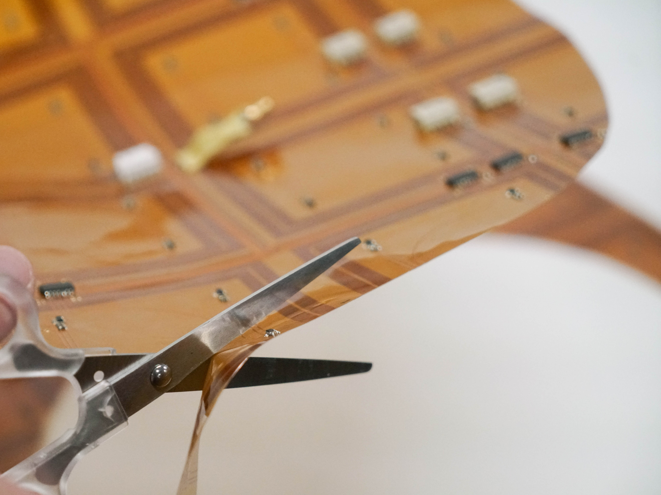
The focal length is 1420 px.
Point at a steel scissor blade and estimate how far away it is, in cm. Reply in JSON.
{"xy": [243, 375], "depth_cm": 43.9}
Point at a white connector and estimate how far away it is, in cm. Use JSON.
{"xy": [494, 92], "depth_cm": 56.3}
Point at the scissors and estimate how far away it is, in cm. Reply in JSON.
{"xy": [110, 368], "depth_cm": 41.6}
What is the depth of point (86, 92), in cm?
59.6
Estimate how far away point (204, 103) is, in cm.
60.3
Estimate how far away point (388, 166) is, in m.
0.543
